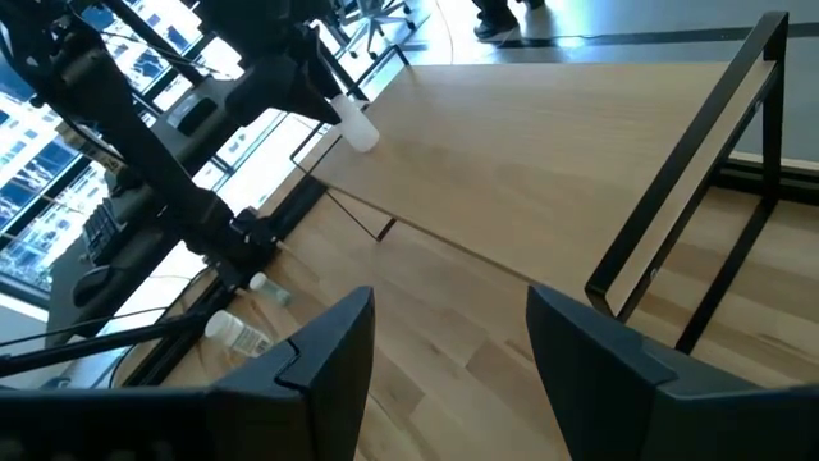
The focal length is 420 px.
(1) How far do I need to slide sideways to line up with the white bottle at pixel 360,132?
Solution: left: 3.0in
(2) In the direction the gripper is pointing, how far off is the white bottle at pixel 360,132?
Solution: ~14.2in
